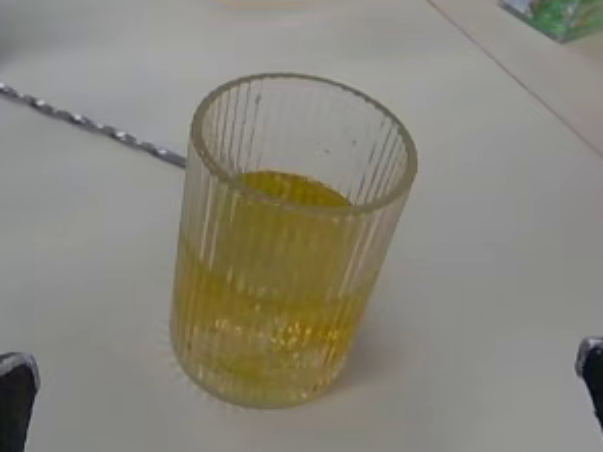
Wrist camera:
[request] depth from camera for pixel 388,239
Answer in a sentence.
[reply] It's roughly 24.4 centimetres from the lens.
[request] What is the true 3D distance from pixel 388,239 to pixel 80,408? Tell me briefly.
[reply] Somewhere around 11.8 centimetres.
[request] Can you tell me whether pixel 516,13 or pixel 290,341 is closer to the camera? Answer in a sentence.
[reply] I'd say pixel 290,341.
[request] how far is pixel 516,13 from pixel 371,355 in real life
Tell me briefly.
[reply] ~31.1 centimetres
[request] Does pixel 371,355 appear closer to the camera than pixel 68,410 in this picture? Yes or no?
[reply] no
[request] Need depth of pixel 80,408 from the camera. Answer in a sentence.
[reply] I'd say 26.4 centimetres.
